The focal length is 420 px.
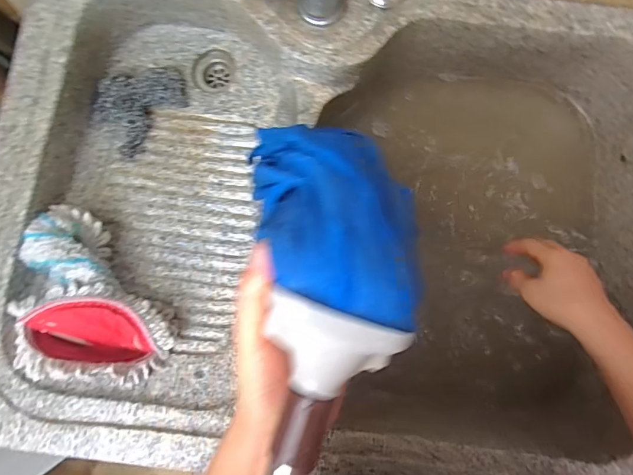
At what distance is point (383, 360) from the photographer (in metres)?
0.26

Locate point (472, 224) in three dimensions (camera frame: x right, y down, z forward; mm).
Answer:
(217, -19, 579)

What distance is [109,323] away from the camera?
434mm

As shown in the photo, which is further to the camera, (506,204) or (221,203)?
(506,204)

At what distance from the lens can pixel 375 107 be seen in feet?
1.91

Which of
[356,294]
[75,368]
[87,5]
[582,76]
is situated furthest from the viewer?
[582,76]

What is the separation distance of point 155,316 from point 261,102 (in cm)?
29.2

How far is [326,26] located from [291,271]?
13.22 inches

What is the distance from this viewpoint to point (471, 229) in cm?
57.9

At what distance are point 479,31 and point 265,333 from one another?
16.98 inches

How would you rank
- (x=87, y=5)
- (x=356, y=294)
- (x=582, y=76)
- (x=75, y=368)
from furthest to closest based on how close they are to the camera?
(x=582, y=76)
(x=87, y=5)
(x=75, y=368)
(x=356, y=294)

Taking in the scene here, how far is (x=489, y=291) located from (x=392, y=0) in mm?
381

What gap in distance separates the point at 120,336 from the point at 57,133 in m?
0.24

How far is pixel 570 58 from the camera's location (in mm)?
501

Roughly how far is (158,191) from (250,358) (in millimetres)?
339

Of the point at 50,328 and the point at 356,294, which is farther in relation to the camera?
the point at 50,328

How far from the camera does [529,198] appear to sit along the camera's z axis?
56.8cm

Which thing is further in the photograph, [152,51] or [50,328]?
[152,51]

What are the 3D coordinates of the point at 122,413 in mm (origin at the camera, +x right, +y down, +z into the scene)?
(-190, 172, 432)

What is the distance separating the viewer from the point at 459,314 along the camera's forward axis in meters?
0.56

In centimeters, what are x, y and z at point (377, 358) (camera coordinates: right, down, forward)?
(3.7, 7.1, 25.4)

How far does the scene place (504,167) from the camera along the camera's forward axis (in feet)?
1.88

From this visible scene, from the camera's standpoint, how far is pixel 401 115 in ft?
1.94
